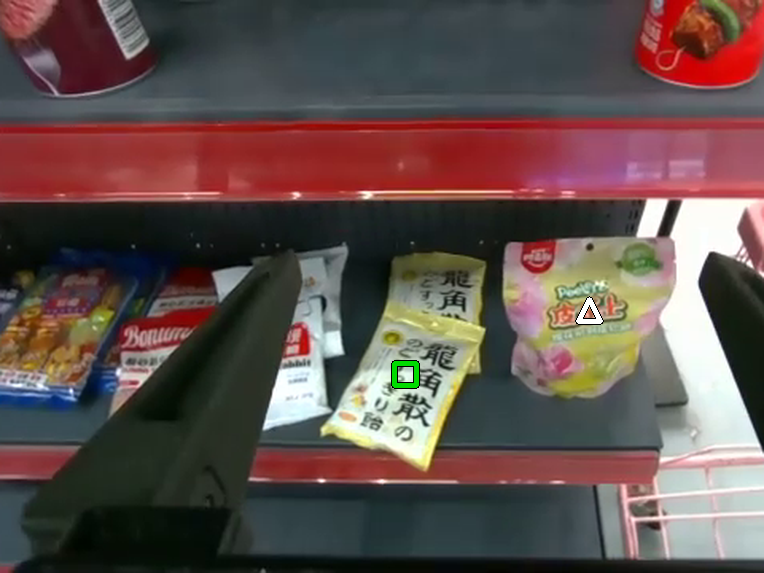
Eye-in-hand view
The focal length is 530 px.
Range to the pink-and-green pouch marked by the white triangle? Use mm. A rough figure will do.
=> 536
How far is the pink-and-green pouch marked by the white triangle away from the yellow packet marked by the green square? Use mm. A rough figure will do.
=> 226
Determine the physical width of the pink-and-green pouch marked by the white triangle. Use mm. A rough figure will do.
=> 158
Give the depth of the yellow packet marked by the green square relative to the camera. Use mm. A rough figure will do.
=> 616
